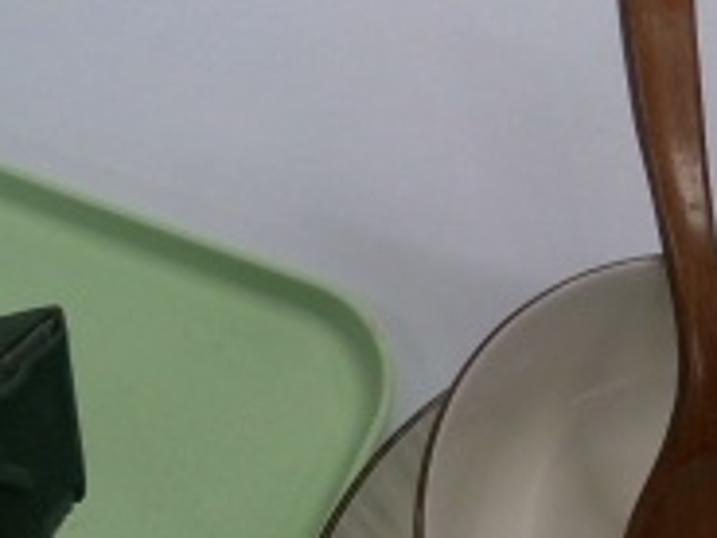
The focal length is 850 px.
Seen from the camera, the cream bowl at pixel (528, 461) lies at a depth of 173 millimeters.
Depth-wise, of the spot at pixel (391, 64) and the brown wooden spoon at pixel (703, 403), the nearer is the brown wooden spoon at pixel (703, 403).
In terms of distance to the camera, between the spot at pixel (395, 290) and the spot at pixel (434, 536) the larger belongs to the spot at pixel (395, 290).
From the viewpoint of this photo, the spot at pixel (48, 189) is 266 millimeters away.
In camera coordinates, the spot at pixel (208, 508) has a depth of 209 millimeters.
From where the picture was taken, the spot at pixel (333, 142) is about 290 millimeters away.
